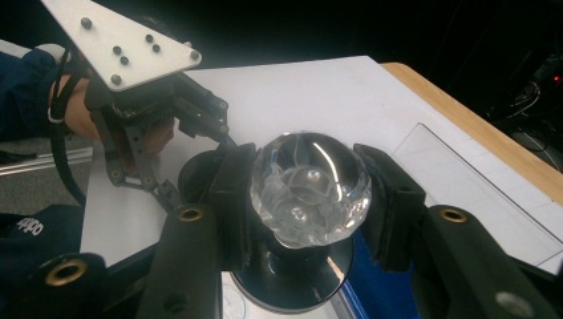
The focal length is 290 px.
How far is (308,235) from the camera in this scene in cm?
8.0

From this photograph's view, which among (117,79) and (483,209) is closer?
(117,79)

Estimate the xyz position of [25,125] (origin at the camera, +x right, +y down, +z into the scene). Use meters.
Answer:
(-0.236, -0.032, 0.265)

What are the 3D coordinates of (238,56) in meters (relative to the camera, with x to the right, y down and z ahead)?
(-0.177, -0.439, 1.216)

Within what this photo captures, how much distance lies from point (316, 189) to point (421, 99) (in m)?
0.479

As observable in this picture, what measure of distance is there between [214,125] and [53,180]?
1.204 metres

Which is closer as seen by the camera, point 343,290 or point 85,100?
point 85,100

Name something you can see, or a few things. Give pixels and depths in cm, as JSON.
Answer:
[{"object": "stamp", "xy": [310, 190], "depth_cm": 8.3}]

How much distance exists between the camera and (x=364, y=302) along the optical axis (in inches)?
8.64

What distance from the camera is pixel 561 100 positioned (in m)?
1.543

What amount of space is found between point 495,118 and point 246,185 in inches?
76.67

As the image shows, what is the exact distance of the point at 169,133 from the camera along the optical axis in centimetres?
28.1

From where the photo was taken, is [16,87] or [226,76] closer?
[16,87]

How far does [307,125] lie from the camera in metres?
0.401

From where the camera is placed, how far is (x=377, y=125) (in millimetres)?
419

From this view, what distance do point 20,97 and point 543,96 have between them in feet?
7.090

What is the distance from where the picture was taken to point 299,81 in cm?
48.6

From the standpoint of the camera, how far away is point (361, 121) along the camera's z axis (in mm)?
422
